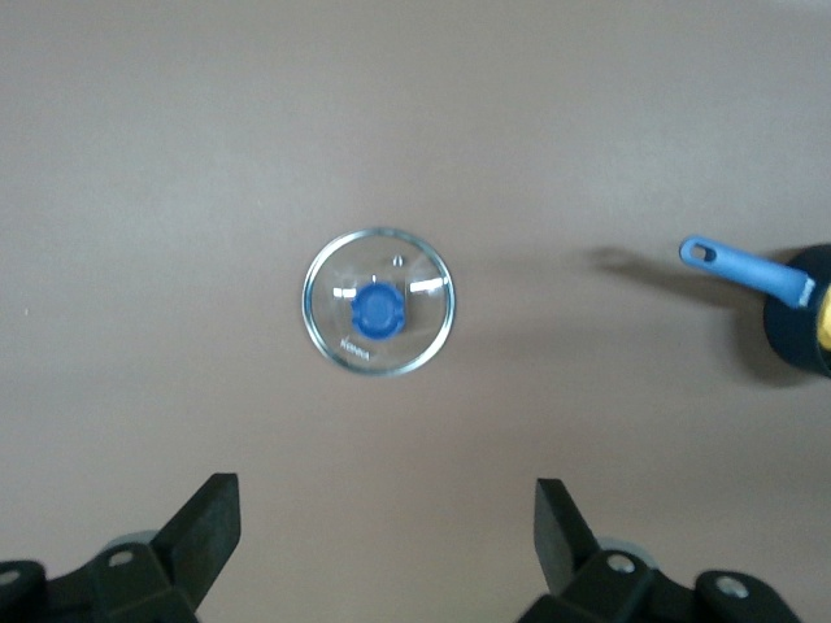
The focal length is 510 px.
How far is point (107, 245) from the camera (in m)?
0.553
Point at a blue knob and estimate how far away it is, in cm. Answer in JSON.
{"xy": [379, 301], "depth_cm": 52.3}
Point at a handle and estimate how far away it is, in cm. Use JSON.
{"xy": [788, 284], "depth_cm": 51.0}
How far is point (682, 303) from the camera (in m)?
0.602
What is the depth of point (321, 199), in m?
0.558
